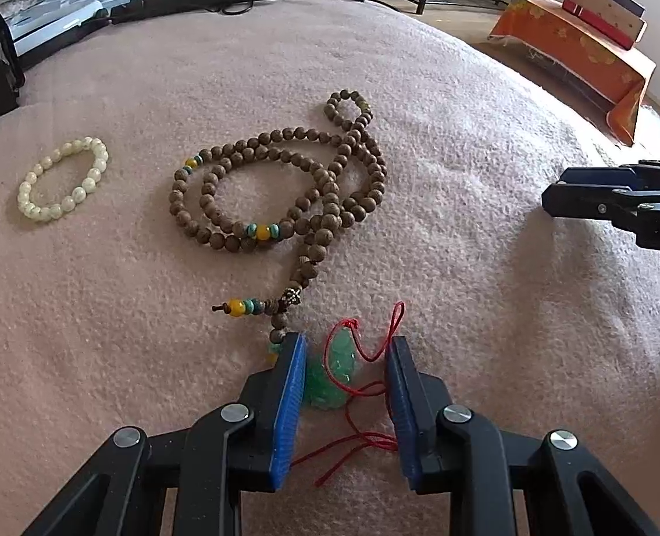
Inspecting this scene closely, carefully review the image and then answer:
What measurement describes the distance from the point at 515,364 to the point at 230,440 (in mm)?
111

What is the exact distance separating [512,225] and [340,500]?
151 millimetres

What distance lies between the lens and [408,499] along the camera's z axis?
9.6 cm

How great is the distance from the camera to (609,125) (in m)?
1.03

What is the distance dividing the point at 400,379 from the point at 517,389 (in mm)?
61

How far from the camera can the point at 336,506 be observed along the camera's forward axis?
9.4 centimetres

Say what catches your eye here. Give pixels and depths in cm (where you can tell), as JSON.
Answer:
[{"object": "long brown bead necklace", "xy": [282, 190]}, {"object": "green pendant", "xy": [337, 370], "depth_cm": 11.8}, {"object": "white bead bracelet", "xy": [63, 171]}]

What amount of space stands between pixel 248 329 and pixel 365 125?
0.409 ft

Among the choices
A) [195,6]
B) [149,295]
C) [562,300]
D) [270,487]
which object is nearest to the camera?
[270,487]

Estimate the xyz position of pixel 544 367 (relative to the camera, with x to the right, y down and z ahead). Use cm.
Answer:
(8.9, 4.3, 12.7)

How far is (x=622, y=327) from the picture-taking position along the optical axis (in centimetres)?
14.1

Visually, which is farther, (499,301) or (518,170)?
(518,170)

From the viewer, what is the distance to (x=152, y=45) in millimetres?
252

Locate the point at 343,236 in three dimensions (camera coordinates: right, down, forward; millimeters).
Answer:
(6, -13, 152)

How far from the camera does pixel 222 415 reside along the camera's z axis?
7.6 cm

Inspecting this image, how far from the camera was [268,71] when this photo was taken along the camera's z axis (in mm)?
227

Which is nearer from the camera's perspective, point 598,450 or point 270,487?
point 270,487

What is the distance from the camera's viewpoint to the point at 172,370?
0.11 m
